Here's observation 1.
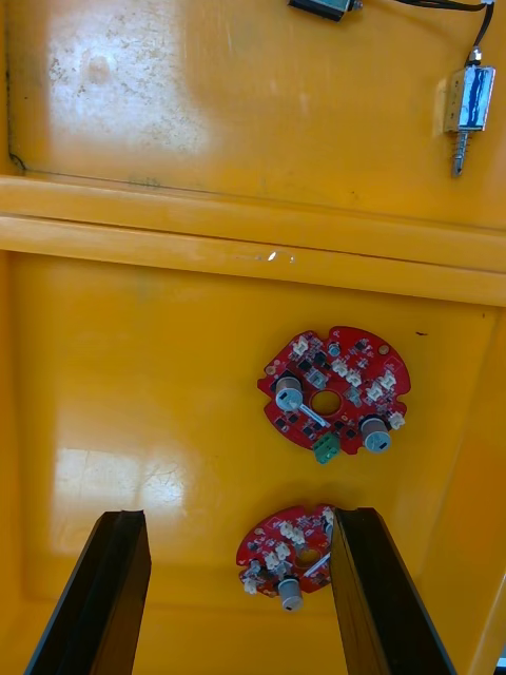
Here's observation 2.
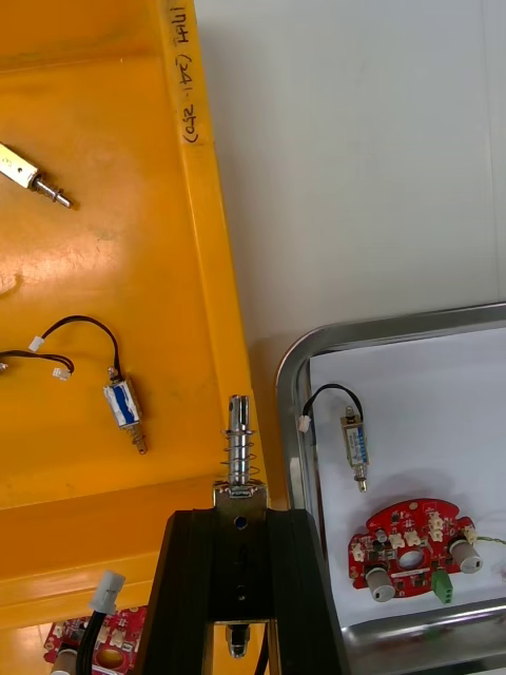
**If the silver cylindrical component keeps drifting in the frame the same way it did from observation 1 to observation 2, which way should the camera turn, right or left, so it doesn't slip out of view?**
right

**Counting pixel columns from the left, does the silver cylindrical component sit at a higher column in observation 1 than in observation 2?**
no

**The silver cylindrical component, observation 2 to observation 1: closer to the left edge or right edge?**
left edge

